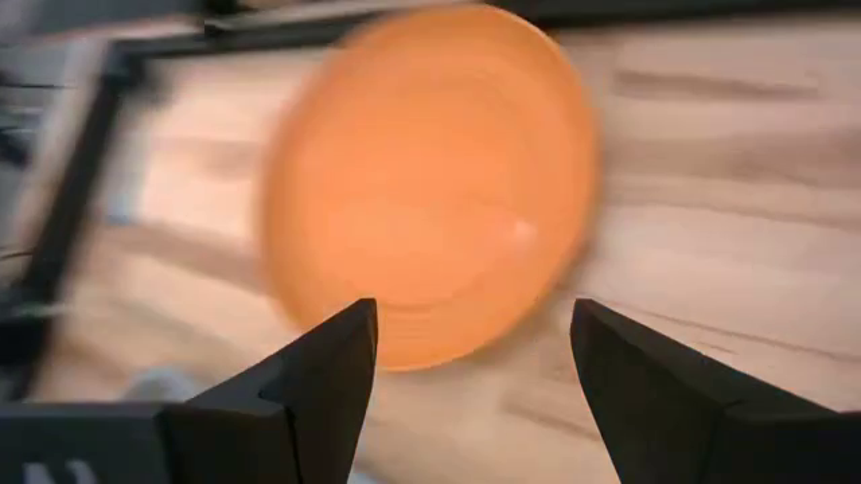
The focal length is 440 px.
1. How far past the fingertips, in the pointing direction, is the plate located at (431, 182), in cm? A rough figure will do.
Around 20 centimetres
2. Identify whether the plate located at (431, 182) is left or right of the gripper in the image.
Left
